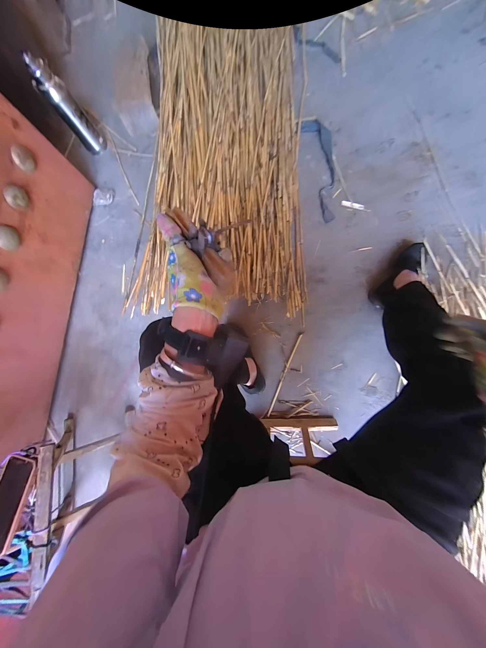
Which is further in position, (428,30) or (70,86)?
(70,86)

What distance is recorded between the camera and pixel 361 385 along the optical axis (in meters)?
0.728

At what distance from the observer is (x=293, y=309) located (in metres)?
0.754

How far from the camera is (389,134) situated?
0.841 metres

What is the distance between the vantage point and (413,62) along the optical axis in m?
0.900

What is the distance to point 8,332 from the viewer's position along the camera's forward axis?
643mm

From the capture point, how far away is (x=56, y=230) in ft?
2.429

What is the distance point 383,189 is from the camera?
0.798 meters

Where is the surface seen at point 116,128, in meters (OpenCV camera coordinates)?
(-0.515, -0.798, 0.929)

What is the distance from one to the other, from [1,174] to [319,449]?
45.31 inches

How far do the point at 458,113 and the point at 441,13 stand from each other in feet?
1.539

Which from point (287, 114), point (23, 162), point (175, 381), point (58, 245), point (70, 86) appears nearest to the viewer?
point (175, 381)

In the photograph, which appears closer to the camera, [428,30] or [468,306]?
[468,306]

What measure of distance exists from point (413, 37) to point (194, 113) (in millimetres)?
939

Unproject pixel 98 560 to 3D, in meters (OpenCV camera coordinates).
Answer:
(-0.097, 0.159, 0.153)

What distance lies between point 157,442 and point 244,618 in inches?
6.42

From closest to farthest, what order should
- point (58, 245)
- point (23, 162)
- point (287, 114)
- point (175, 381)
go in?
point (175, 381), point (23, 162), point (58, 245), point (287, 114)

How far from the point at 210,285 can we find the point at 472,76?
1.384 meters

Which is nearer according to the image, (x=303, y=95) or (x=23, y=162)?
(x=23, y=162)

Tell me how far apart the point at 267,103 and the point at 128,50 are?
21.85 inches

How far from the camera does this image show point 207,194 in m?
0.734

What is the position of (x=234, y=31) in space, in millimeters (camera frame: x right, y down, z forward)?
(-33, -1080, 840)

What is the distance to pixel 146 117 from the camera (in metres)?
0.857
